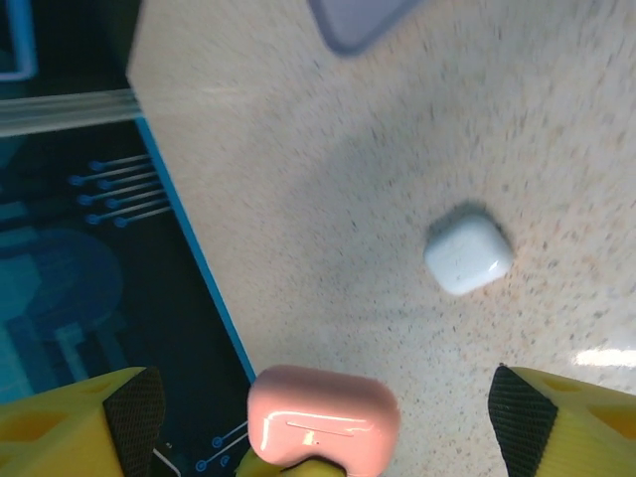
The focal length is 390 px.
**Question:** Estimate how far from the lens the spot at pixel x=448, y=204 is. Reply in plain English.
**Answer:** Depth: 10.9 inches.

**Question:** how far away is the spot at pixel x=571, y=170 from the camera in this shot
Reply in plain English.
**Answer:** Somewhere near 8.3 inches.

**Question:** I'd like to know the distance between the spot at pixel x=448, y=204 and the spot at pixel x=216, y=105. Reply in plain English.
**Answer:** That's roughly 13.0 inches.

